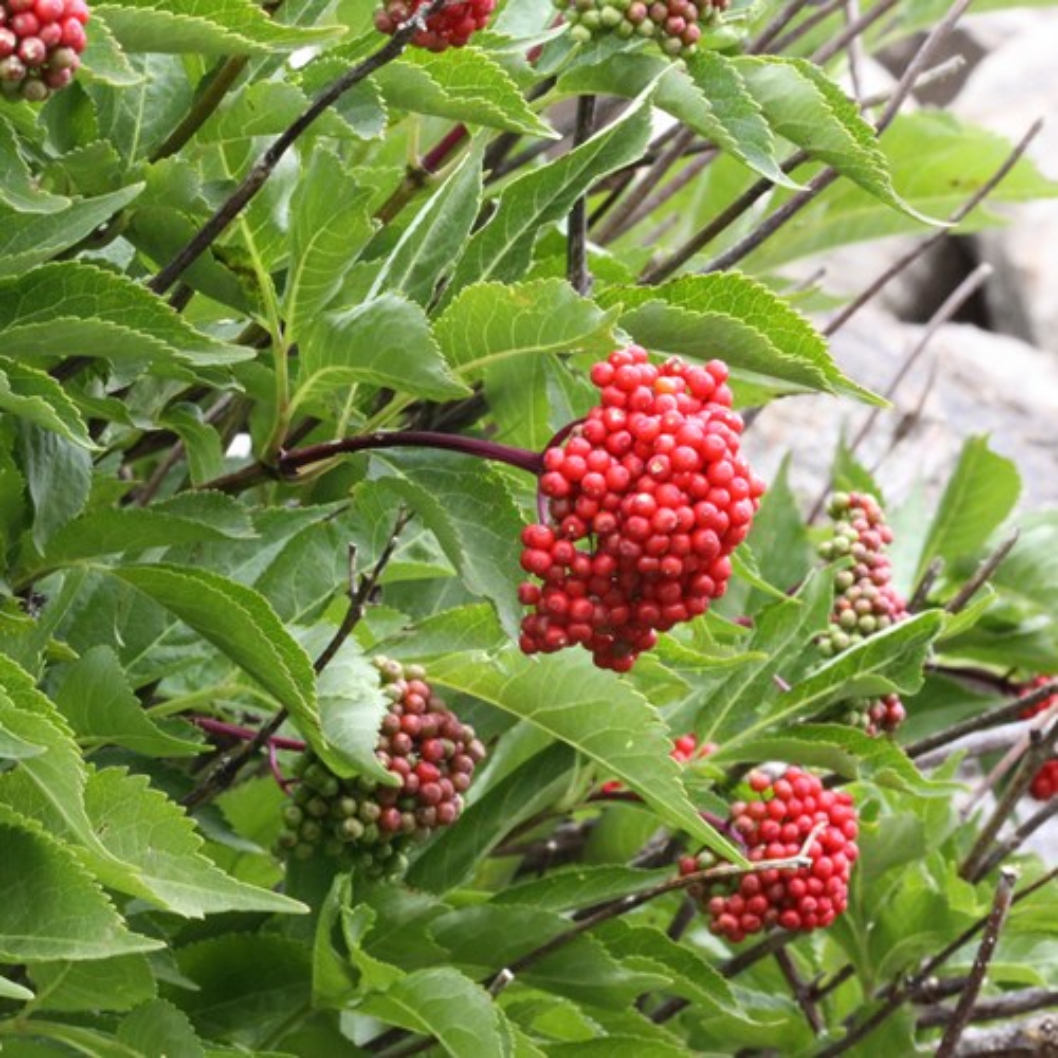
Of the two, the elderberry fruit near column 637, row 511 and the thin twig near column 936, row 235, which one is farther back?
The thin twig
how far is it the green leaf near column 578, row 724 to the thin twig near column 936, row 235
~11.2 inches
What is the distance between the camera and the green leaf near column 578, row 724?
~24.9 inches
What's your best estimate of how long the green berry cluster near column 862, row 597 is?
~2.2 inches
How long would a straight line from the elderberry fruit near column 637, row 511 to the reddish stem near column 411, row 443 be?
~2.3 inches
Which lies at the greater depth: the reddish stem near column 411, row 443 or the green berry cluster near column 862, row 597?
The green berry cluster
